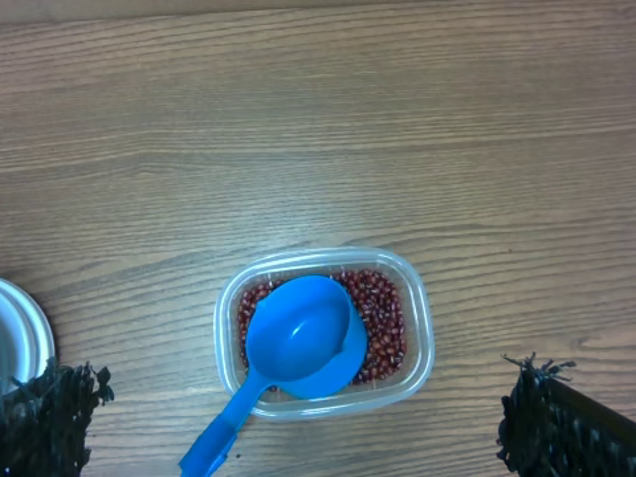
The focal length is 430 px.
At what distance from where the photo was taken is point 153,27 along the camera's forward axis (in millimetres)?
437

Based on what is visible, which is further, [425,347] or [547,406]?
[425,347]

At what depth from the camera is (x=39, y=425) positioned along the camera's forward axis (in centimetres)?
7.5

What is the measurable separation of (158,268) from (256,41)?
0.829ft

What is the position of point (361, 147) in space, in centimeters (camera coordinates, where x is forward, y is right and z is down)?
(42.9, 4.3, -9.0)

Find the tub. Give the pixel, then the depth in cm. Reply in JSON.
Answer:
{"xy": [414, 318], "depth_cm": 33.5}

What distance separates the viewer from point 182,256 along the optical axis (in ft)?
1.282

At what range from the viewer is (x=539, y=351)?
0.401 meters

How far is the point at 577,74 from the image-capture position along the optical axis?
0.468 meters

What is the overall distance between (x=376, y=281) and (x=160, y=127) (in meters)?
0.255

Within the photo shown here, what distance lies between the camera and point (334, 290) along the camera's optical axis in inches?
12.26

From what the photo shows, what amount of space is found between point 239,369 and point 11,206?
26.9 cm

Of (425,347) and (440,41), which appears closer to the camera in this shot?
(425,347)

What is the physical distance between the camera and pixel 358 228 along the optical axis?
1.348 ft

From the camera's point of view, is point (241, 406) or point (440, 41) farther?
point (440, 41)

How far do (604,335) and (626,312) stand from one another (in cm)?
3.3

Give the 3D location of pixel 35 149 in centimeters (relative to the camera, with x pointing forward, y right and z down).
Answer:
(40.0, -27.1, -8.6)

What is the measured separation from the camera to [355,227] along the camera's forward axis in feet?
1.347
